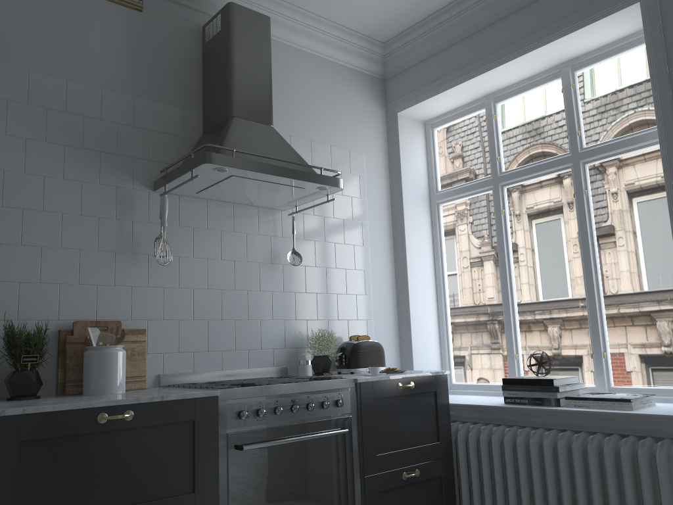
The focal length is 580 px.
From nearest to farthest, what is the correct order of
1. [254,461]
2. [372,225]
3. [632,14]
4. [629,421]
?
1. [254,461]
2. [629,421]
3. [632,14]
4. [372,225]

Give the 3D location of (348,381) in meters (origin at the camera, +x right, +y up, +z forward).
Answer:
(0.06, -0.64, 2.91)

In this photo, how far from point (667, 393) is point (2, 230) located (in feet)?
10.9

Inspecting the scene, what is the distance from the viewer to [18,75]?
8.88ft

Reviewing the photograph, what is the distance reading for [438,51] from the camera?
3986mm

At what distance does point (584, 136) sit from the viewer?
3.52 metres

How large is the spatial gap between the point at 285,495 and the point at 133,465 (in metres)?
0.72

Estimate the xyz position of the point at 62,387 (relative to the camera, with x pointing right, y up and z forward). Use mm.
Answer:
(-1222, -602, 2596)

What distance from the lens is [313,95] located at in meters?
3.88

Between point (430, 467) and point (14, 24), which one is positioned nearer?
point (14, 24)

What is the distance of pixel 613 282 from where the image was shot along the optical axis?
332 cm

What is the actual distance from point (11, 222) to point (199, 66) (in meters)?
1.37

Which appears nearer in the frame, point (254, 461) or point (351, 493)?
point (254, 461)

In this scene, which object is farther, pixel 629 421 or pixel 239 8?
pixel 239 8

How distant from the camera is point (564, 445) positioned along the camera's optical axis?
287 centimetres

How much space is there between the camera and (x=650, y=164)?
3213 mm

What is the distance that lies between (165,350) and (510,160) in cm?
250

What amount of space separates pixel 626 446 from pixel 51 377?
261cm

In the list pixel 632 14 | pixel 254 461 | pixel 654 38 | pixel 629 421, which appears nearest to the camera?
pixel 254 461

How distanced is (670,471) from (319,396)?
5.21 feet

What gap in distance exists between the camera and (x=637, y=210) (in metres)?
3.24

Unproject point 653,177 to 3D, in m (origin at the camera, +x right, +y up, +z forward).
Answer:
(1.74, 0.41, 3.19)

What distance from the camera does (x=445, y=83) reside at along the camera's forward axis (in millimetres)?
3922
